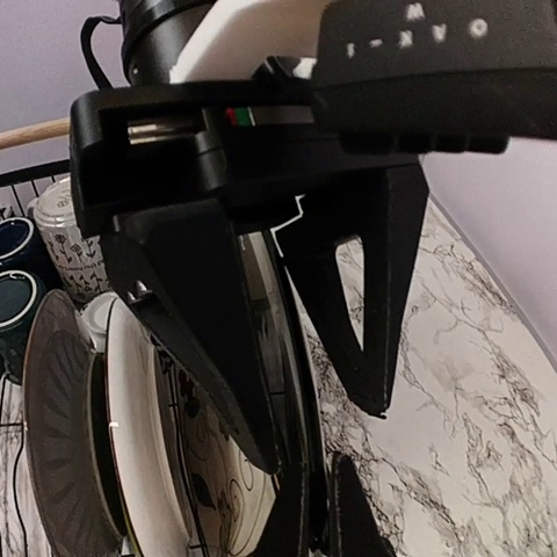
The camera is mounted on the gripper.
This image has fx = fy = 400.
Q1. If the image were rotated 180 degrees, which side would the white floral mug @ 77,258 be on, right or left?
A1. right

Q2. Splitting the photo down the middle, which half would be wrong to throw away if the dark teal mug @ 7,301 is needed, right or left?
A2. left

